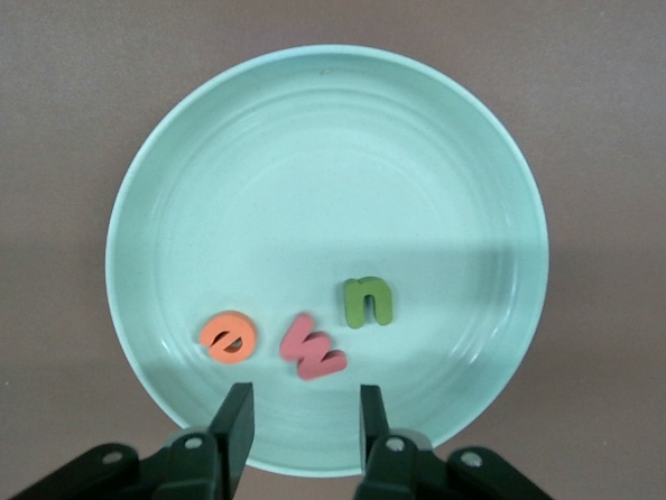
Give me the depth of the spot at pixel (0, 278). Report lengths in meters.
0.206 meters
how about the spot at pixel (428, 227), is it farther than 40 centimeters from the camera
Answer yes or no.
no
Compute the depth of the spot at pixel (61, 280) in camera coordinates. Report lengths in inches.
8.2 inches
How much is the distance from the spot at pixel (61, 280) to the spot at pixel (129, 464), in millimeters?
135 millimeters
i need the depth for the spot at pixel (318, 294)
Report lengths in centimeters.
21.5 centimeters
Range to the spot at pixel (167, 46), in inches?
7.7 inches
